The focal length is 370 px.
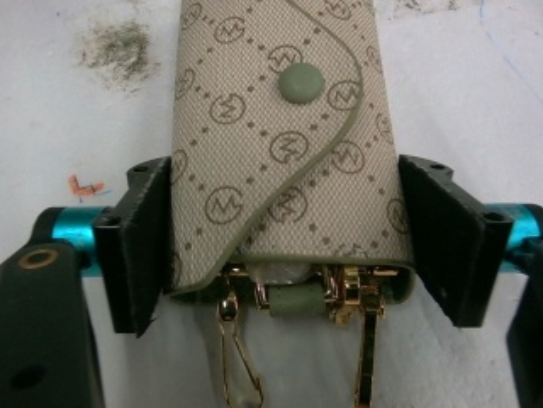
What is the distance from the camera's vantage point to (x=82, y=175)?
0.11 m

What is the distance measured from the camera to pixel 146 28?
5.33 inches

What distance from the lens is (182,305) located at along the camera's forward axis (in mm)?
95

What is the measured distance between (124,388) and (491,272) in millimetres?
83

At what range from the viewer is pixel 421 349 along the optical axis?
95 millimetres

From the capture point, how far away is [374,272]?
2.94 inches

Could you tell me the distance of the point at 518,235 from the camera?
0.233ft

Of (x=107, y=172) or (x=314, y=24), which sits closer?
(x=314, y=24)

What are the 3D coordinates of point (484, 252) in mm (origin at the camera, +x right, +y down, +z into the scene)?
(36, 8, 63)

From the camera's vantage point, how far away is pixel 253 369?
0.09 m

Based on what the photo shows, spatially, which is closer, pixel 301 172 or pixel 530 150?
pixel 301 172

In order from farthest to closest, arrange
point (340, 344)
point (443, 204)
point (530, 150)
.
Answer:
point (530, 150), point (340, 344), point (443, 204)

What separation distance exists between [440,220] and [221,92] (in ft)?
0.17

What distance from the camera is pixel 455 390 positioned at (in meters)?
0.09

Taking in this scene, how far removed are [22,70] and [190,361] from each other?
11.4 cm

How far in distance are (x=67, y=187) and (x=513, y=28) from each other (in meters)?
0.17

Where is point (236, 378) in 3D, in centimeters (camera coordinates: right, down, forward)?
(-0.9, 4.2, 8.9)

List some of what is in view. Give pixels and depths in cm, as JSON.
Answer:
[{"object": "pouch", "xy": [279, 145], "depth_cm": 7.3}]
